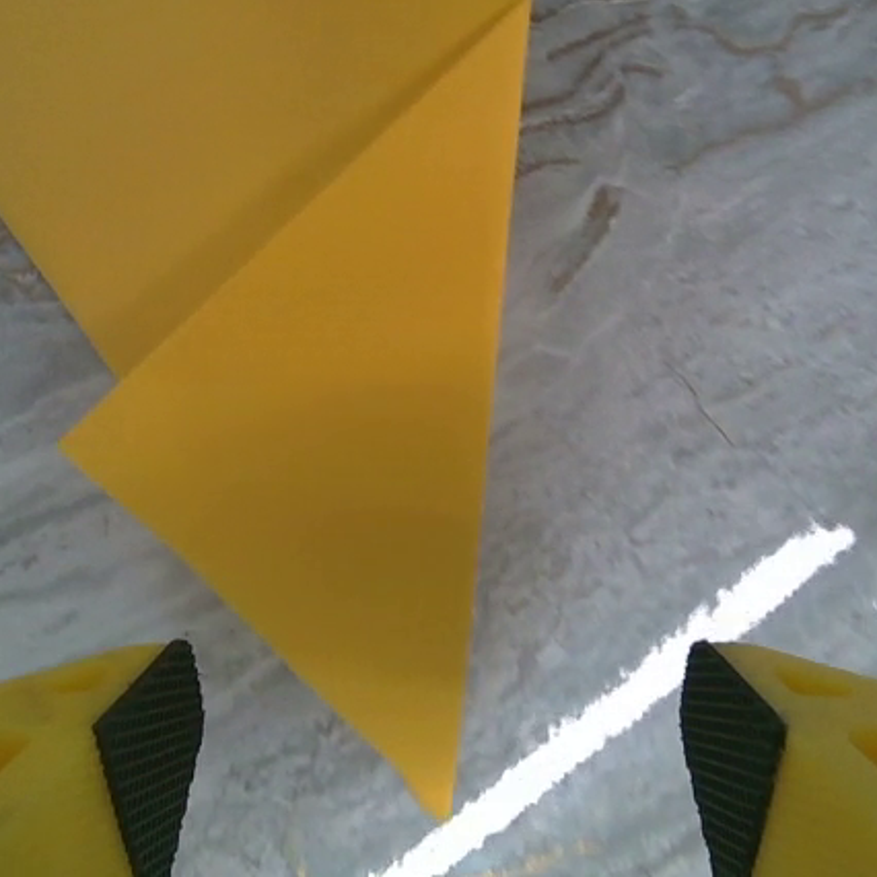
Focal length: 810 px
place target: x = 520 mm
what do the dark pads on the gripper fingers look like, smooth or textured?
They're textured, with fine ridges running across them.
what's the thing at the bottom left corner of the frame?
a yellow gripper finger with a dark pad
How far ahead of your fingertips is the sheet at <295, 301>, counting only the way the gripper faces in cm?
3.9 cm along the approach axis.
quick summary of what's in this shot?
A folded yellow-orange sheet lies on a grey marbled surface with a bright white streak nearby, seen between two yellow gripper fingers.
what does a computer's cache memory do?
It keeps frequently used data close to the processor so it can be fetched faster.
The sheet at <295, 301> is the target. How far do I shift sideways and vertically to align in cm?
2.1 cm left and 3.3 cm up, then it's aligned.
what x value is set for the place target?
520 mm
